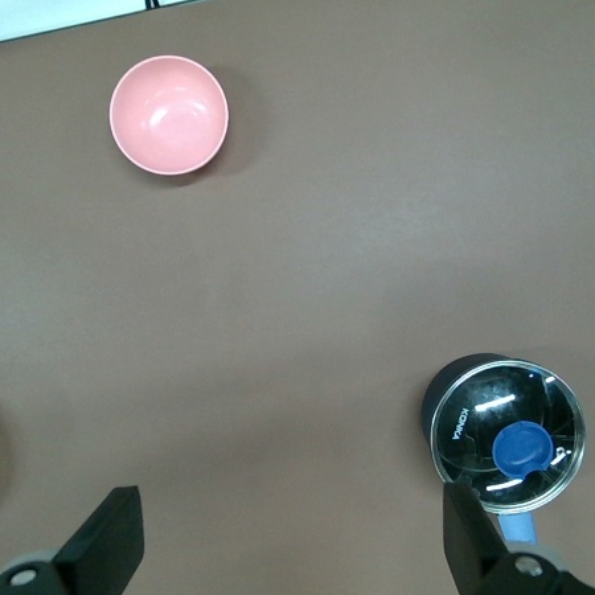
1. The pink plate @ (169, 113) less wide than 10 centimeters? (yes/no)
No
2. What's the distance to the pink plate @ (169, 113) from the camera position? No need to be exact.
63 centimeters
